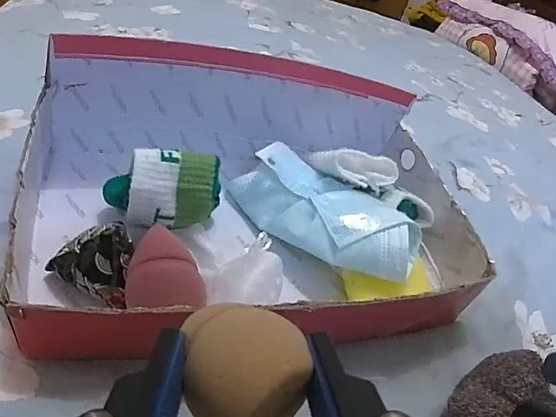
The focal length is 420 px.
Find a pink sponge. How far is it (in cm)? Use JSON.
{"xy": [162, 276], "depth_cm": 18.4}
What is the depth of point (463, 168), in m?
0.443
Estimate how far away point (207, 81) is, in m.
0.271
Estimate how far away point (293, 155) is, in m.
0.285
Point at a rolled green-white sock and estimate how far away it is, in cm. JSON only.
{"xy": [172, 187], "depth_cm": 22.5}
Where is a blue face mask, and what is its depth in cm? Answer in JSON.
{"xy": [327, 218], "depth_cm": 24.8}
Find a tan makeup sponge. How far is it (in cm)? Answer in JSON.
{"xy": [248, 380], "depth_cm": 10.2}
